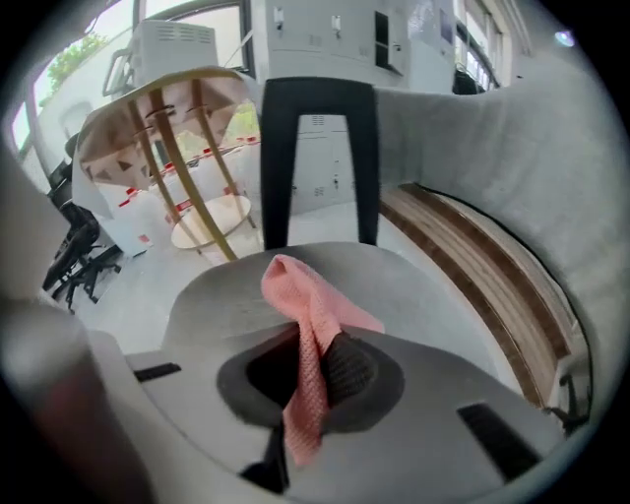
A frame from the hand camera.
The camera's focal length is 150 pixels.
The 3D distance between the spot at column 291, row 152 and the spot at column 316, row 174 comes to 32.4 inches.
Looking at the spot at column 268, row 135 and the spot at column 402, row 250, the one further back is the spot at column 402, row 250.
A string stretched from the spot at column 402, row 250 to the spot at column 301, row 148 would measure 32.2 inches.
